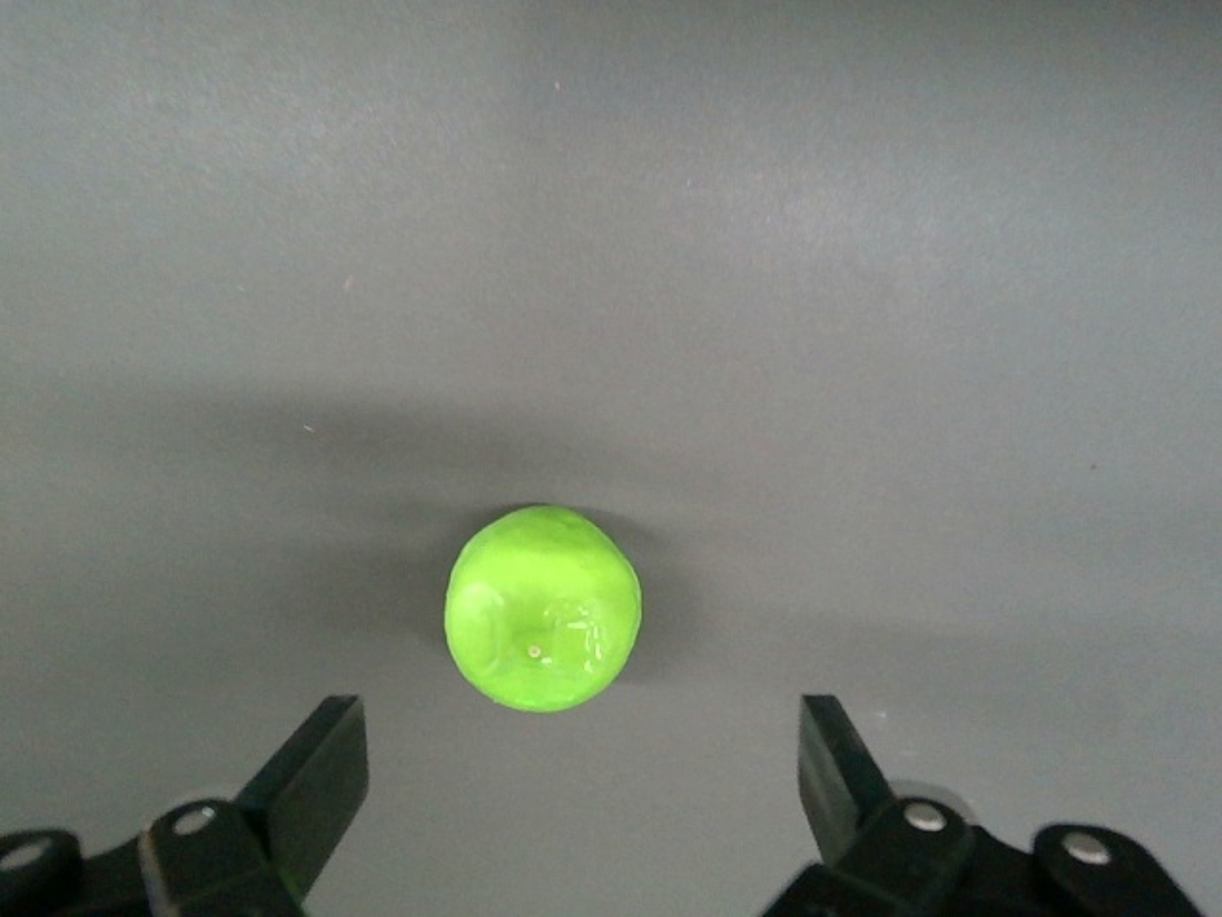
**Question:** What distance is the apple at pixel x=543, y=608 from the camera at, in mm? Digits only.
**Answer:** 252

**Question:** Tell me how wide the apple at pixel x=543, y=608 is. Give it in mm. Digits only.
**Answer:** 73

